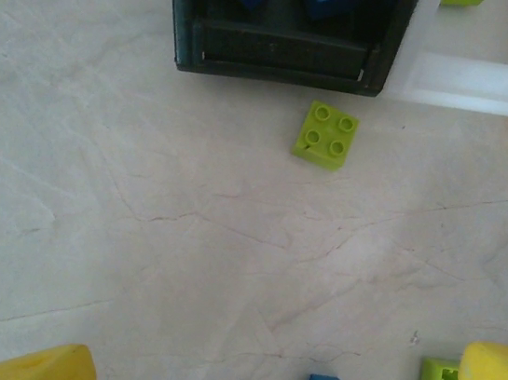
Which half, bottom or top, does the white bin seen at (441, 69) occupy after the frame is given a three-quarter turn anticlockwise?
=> Bottom.
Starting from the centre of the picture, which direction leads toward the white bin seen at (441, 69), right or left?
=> Right.
